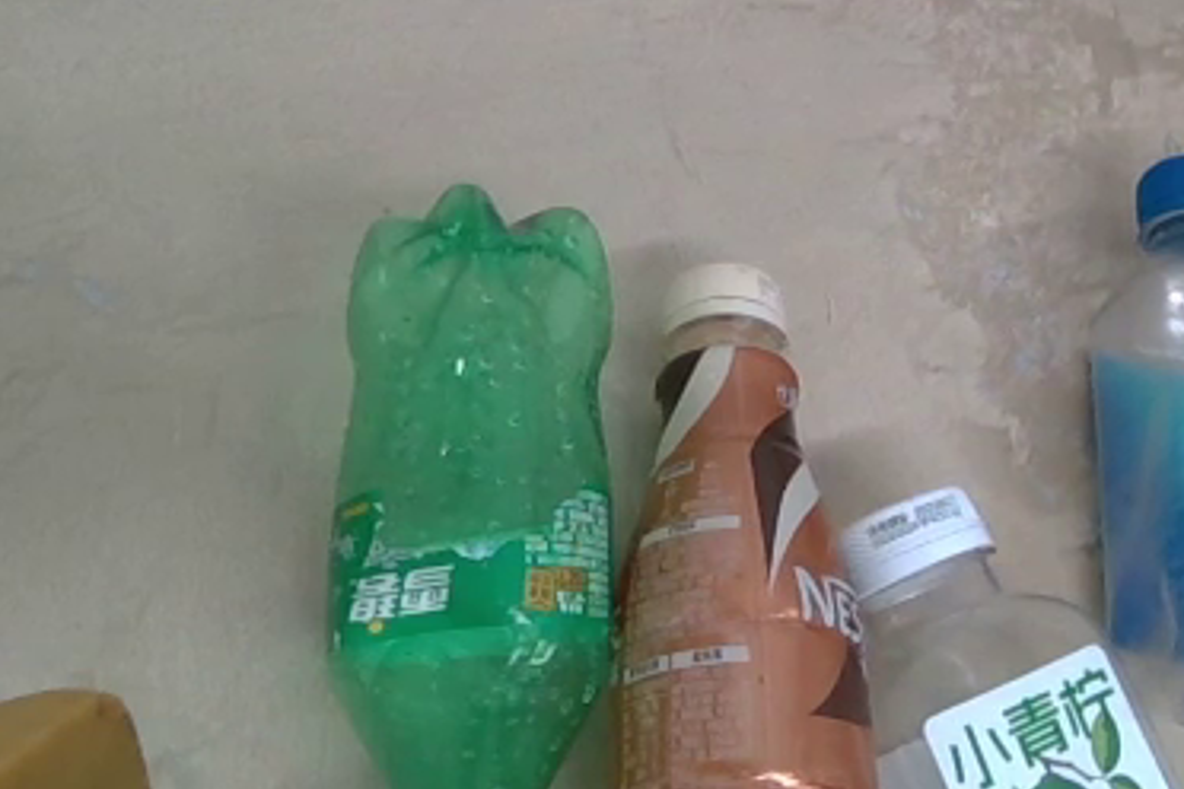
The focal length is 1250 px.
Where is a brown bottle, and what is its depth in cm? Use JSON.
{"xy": [736, 637], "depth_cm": 25.6}
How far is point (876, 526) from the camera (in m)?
0.298
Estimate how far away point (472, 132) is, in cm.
36.3
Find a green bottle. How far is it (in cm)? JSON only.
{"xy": [472, 542], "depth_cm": 25.2}
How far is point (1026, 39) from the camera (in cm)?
43.3
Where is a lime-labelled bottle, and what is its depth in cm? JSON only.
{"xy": [1039, 781], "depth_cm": 27.5}
